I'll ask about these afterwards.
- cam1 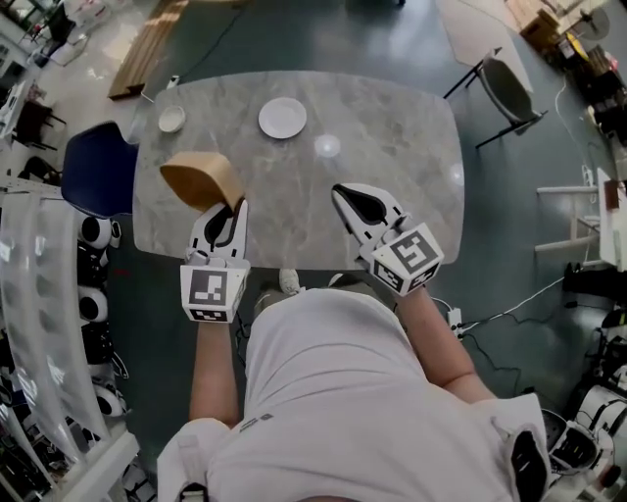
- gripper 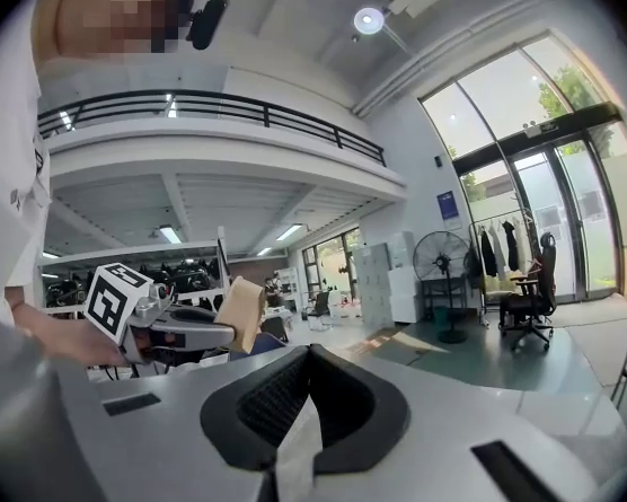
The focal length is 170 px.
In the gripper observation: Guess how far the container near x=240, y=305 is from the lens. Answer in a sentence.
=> I'd say 22 centimeters.
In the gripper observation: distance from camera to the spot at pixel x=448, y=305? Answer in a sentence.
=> That's 243 centimeters.
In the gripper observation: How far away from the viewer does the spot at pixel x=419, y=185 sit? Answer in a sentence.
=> I'd estimate 295 centimeters.
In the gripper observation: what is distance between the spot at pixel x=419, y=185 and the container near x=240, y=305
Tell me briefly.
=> Looks like 373 centimeters.
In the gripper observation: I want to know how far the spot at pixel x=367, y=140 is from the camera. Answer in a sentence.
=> I'd estimate 325 centimeters.
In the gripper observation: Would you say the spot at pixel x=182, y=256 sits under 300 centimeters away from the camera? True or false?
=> true
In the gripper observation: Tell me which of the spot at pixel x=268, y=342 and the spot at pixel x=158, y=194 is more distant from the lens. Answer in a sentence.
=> It's the spot at pixel x=158, y=194.
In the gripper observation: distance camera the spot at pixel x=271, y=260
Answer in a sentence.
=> The camera is 534 centimeters from the spot at pixel x=271, y=260.
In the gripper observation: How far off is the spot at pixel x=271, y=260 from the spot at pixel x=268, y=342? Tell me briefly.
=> Approximately 442 centimeters.
